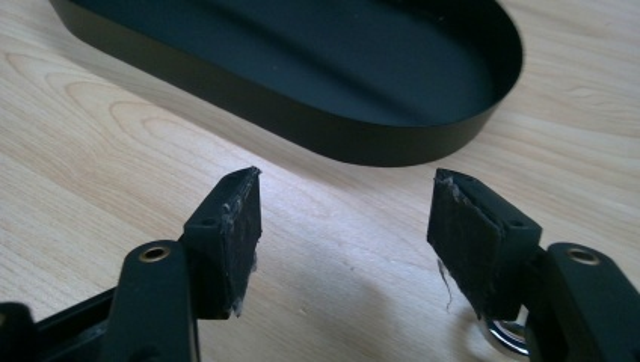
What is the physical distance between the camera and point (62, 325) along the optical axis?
5.5 centimetres

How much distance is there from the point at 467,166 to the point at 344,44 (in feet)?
0.351

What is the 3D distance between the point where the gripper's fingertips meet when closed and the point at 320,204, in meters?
0.033

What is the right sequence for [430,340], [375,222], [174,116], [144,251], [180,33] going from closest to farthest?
1. [144,251]
2. [430,340]
3. [375,222]
4. [174,116]
5. [180,33]

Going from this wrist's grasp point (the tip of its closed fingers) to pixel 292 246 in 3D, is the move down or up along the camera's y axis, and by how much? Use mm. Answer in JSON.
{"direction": "down", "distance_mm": 18}

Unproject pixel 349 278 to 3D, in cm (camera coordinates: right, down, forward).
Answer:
(1.2, 3.7, 12.7)

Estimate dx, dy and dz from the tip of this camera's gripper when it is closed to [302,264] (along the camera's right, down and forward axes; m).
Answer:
(-0.015, 0.024, 0.016)

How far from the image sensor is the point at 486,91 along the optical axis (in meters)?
0.192

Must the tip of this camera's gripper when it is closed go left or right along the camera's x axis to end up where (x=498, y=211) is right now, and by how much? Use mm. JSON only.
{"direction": "right", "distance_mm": 32}

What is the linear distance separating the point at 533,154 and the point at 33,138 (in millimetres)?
246

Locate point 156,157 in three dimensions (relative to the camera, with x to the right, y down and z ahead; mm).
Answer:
(-75, -11, 151)

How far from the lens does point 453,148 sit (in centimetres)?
15.8

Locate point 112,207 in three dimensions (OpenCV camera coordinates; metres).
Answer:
(-0.086, 0.011, 0.136)

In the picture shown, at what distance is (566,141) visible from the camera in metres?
0.177

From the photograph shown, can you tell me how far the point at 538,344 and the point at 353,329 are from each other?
0.064 meters

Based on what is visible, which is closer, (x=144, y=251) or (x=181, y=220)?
(x=144, y=251)

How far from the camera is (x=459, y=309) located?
0.405 ft

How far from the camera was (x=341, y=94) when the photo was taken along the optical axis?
0.181 meters

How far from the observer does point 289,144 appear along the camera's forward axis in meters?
0.161

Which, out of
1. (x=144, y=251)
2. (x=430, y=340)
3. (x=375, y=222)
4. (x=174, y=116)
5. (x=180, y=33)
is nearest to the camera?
(x=144, y=251)

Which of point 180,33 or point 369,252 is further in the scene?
point 180,33

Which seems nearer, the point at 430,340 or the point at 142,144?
the point at 430,340

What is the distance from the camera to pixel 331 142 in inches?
5.82

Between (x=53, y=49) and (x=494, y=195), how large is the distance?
236 mm

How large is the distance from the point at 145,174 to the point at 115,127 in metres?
0.034

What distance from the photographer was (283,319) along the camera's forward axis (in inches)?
4.61
